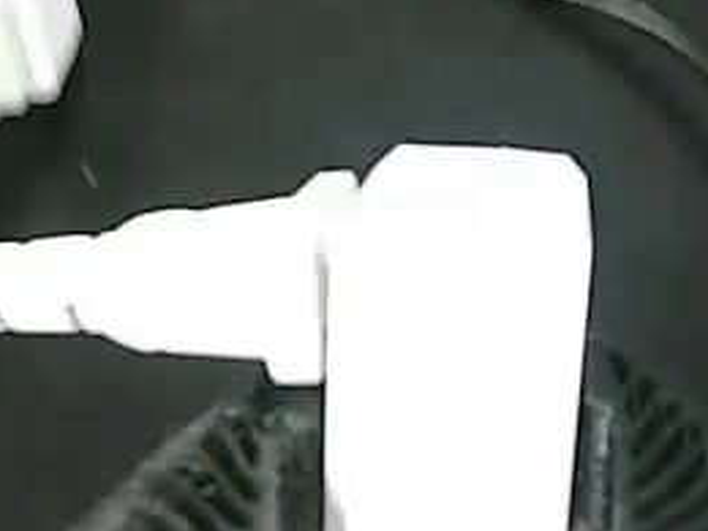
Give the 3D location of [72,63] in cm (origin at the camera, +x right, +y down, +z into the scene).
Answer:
(-5.0, -3.7, 23.1)

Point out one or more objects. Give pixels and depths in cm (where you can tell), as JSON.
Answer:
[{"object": "white plug", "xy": [115, 287], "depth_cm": 13.9}, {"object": "white block", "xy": [458, 262]}]

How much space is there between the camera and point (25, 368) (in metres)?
0.232

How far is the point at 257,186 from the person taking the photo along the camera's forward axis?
235 millimetres

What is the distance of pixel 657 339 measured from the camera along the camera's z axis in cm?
24.4

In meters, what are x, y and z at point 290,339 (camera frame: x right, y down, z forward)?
(-0.007, 0.008, 0.131)

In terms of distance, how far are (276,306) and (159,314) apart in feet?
0.046

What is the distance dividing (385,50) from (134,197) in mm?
54

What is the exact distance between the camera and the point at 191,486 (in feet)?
0.363

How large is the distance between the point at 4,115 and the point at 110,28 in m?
0.024

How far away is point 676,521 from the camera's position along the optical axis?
10.2 cm

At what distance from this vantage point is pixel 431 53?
23.8cm

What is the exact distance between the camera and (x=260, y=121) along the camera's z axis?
0.235 metres

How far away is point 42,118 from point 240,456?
0.132 metres

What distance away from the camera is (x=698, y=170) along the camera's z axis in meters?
0.244
